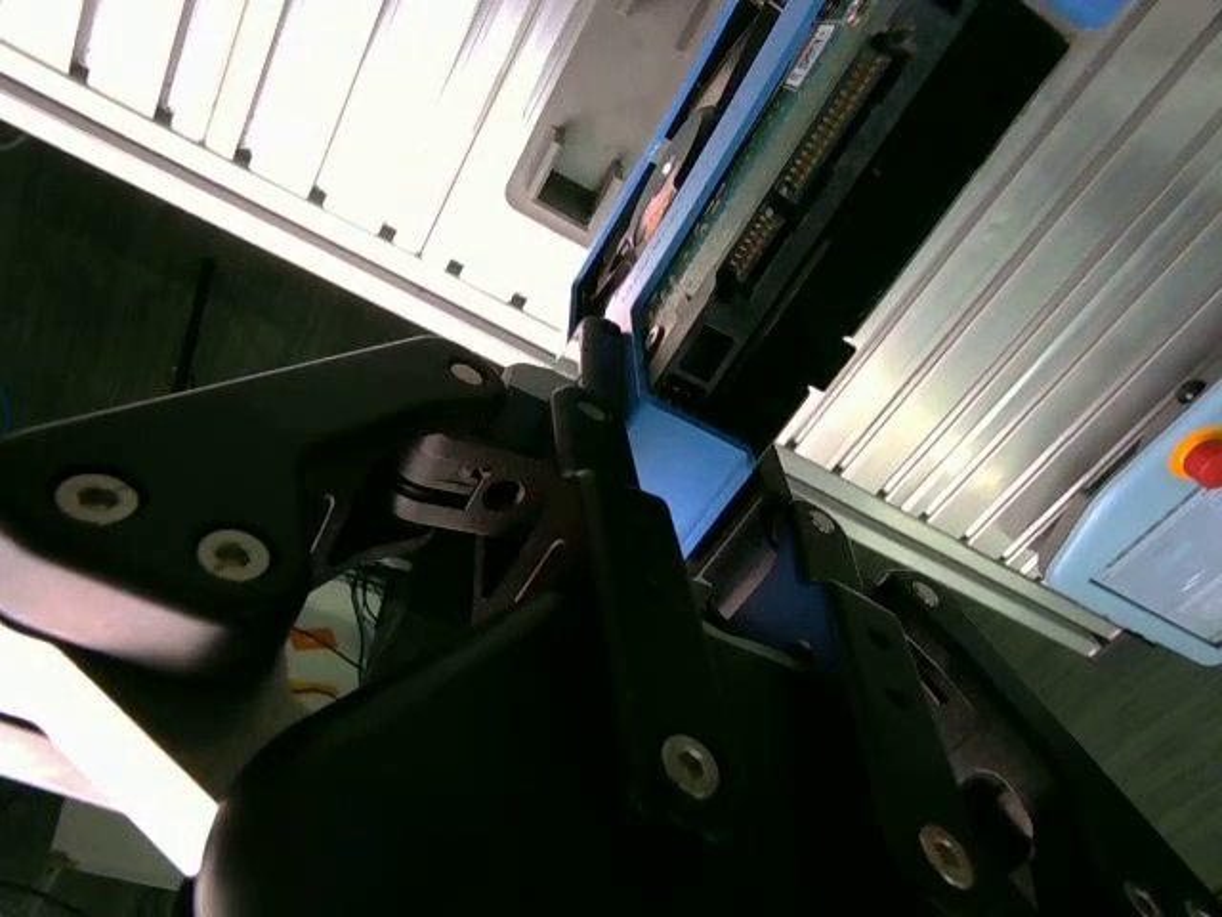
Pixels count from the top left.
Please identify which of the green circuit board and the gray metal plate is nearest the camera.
The green circuit board sits closer.
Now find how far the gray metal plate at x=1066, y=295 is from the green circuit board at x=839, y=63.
About 40.8 centimetres apart.
